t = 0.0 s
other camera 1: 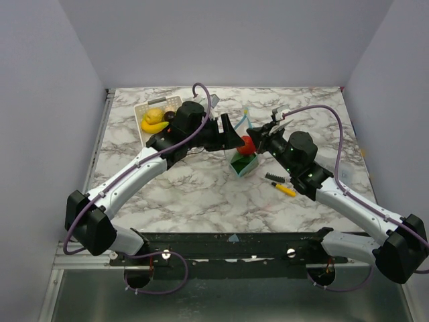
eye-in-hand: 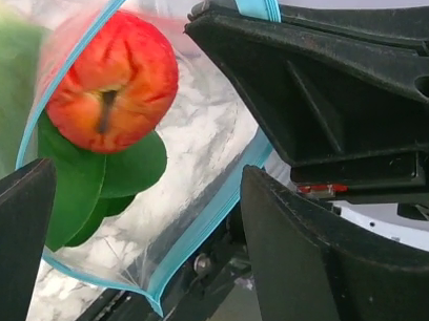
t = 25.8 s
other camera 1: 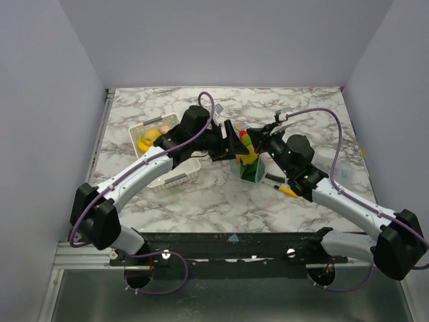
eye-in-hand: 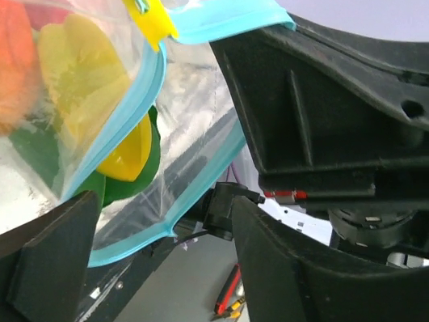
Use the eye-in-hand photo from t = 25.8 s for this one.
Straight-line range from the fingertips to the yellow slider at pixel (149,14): 8 cm.
